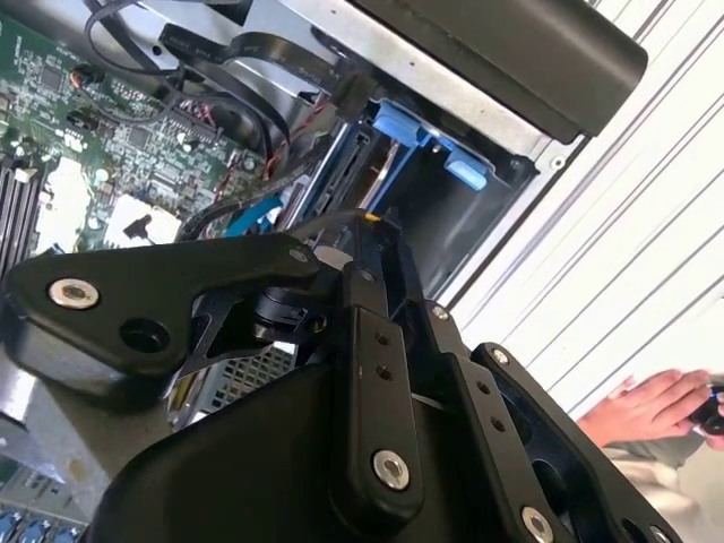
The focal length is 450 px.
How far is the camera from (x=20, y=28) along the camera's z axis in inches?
10.68

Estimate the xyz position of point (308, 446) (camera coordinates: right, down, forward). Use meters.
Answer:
(-0.008, 0.029, 0.073)

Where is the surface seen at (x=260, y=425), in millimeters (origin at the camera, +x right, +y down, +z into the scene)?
(-16, 25, 71)

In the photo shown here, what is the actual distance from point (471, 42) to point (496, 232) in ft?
0.227

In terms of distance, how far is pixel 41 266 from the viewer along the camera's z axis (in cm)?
7.0

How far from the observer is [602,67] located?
14.3 centimetres

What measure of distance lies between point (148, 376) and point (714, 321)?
0.602 metres

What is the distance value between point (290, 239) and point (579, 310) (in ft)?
1.103

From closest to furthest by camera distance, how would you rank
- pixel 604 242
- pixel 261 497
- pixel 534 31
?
pixel 261 497 < pixel 534 31 < pixel 604 242

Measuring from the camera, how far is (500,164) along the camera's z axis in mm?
172

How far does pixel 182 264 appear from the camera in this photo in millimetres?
88

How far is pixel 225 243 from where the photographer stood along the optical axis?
10.1 centimetres

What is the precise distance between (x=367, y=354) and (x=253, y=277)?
0.103 ft

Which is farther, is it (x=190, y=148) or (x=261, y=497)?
(x=190, y=148)

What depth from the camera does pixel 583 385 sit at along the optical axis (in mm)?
425

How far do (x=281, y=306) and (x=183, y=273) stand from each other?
0.030 m

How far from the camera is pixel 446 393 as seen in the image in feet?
0.320

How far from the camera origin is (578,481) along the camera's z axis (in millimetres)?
91

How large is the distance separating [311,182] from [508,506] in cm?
14.7

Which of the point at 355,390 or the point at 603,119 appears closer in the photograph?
the point at 355,390

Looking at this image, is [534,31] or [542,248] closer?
[534,31]

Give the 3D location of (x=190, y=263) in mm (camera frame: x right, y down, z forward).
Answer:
(-34, -1, 90)

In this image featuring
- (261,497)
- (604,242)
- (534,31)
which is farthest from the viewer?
(604,242)
